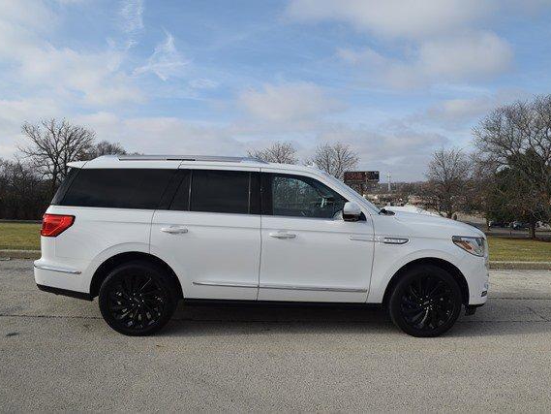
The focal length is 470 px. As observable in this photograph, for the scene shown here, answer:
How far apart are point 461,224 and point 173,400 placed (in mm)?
3567

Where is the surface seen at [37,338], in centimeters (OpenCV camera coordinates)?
(-239, 132, 476)

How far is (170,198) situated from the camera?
498 centimetres

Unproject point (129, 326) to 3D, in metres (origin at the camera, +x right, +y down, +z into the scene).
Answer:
(-1.50, 1.23, 4.86)

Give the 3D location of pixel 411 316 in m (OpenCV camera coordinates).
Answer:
(1.46, 1.18, 5.03)

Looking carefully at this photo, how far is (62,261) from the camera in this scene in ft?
16.3

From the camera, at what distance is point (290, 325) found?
5.38 m

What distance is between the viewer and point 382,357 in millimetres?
4440

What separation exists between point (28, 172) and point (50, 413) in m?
74.5

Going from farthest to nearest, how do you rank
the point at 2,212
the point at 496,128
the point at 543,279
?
the point at 2,212
the point at 496,128
the point at 543,279

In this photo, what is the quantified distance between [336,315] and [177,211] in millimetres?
2372

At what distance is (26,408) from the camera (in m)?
3.33

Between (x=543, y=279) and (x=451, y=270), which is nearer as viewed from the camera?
(x=451, y=270)

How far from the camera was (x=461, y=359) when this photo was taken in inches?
174

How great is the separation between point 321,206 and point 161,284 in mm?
1844

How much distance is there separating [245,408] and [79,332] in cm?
244

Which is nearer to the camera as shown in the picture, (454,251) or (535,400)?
(535,400)

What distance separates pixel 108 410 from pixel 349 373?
76.5 inches

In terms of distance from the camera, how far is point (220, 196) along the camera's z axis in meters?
4.98

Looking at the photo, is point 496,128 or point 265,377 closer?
point 265,377

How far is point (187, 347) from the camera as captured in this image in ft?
15.1

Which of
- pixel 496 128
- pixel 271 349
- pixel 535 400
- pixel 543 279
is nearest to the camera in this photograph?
pixel 535 400

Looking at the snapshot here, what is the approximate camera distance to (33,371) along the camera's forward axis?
12.9ft
